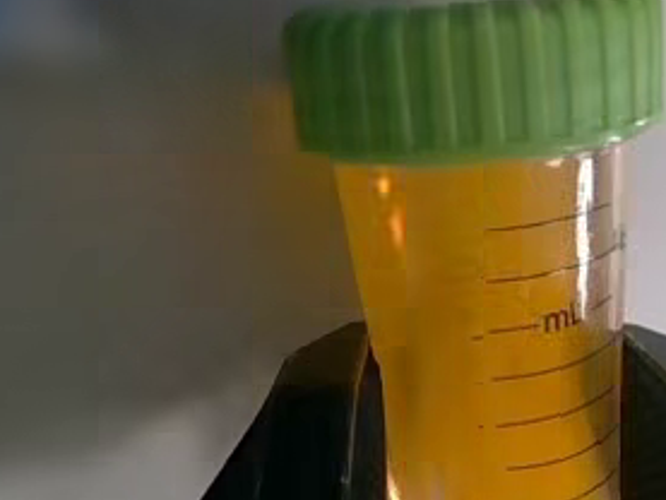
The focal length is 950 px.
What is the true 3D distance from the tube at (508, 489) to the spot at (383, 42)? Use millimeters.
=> ~43 mm
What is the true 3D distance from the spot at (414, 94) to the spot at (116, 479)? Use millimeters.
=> ~56 mm
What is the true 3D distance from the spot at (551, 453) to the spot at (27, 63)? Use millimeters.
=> ~63 mm
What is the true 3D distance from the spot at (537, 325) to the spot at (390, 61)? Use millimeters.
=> ~27 mm
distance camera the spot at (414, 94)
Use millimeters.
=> ~79 mm
